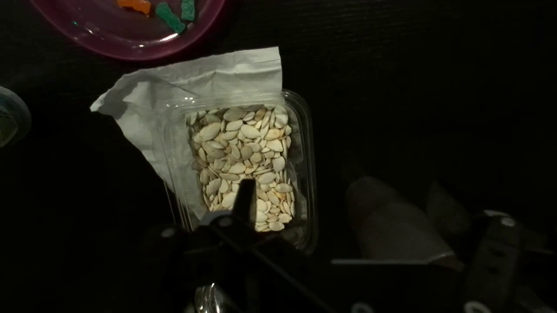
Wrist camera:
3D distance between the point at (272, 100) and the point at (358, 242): 6.6 inches.
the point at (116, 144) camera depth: 13.7 inches.
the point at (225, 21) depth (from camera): 12.2 inches.
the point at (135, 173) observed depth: 14.3 inches.
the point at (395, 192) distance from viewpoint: 13.7 inches.
